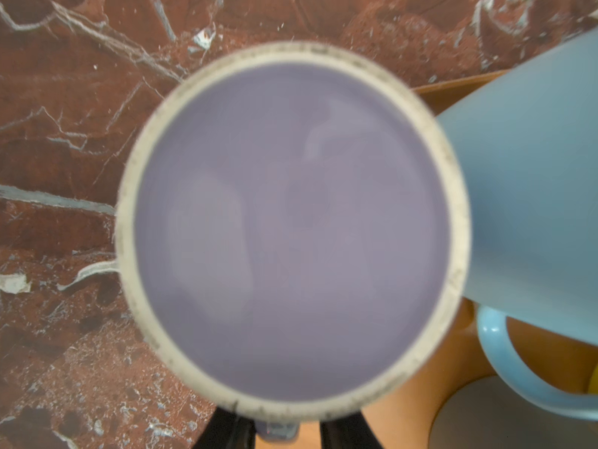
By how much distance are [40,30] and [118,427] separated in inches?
8.91

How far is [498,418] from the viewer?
4.77 inches

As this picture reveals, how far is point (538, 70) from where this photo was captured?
6.3cm

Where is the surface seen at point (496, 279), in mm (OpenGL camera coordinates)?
(52, -14, -69)

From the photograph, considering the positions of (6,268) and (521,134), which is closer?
(521,134)

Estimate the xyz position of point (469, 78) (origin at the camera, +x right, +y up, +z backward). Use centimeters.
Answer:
(8.1, 6.5, -12.3)

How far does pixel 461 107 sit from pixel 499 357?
0.353ft

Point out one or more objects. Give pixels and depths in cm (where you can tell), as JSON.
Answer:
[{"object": "purple handle", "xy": [277, 429]}, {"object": "tray", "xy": [408, 412], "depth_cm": 14.3}, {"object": "purple mug", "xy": [291, 232]}, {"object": "blue mug", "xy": [558, 194], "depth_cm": 5.1}]

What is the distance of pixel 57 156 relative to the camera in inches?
5.63

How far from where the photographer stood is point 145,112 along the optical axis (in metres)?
0.141

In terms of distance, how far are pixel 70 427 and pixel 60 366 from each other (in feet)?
0.120

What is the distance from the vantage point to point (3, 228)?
14.6 centimetres

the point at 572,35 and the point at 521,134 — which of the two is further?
the point at 572,35

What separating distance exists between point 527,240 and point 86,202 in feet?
0.648

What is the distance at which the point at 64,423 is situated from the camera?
151 mm

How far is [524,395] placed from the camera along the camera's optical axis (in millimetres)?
106

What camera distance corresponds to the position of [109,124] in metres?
0.142
